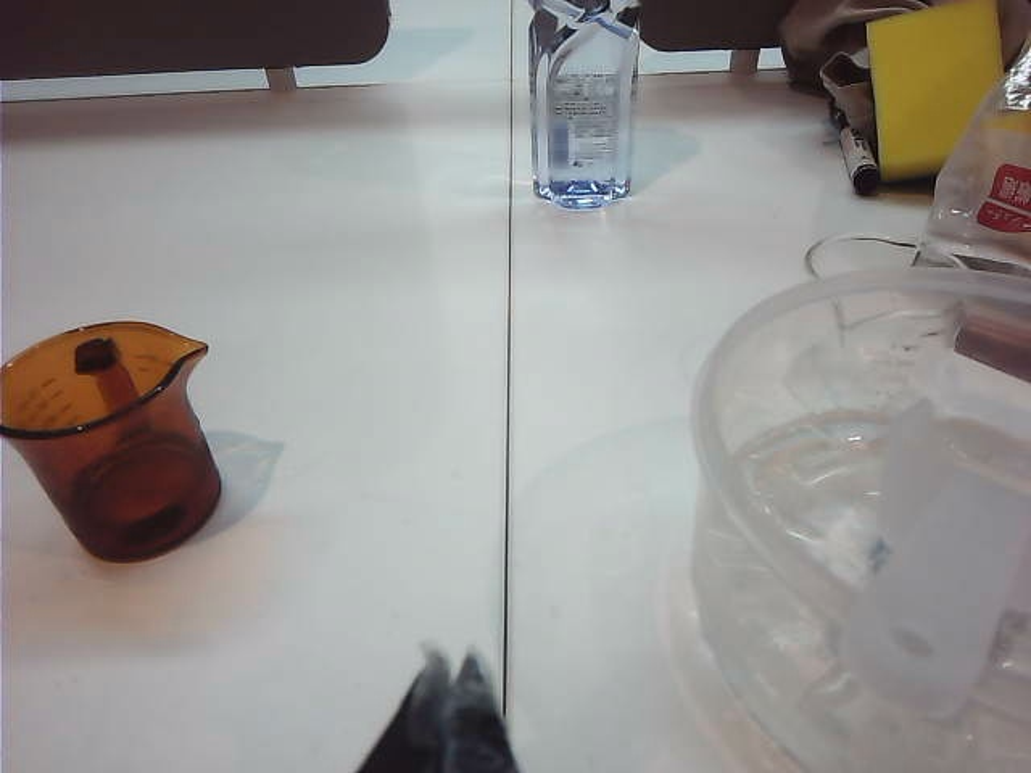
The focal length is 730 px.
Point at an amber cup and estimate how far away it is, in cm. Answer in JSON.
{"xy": [108, 425], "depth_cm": 21.6}
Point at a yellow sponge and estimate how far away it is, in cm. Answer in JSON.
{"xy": [936, 57], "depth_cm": 43.2}
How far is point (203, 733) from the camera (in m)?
0.20
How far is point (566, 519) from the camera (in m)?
0.26
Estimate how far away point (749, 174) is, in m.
0.47
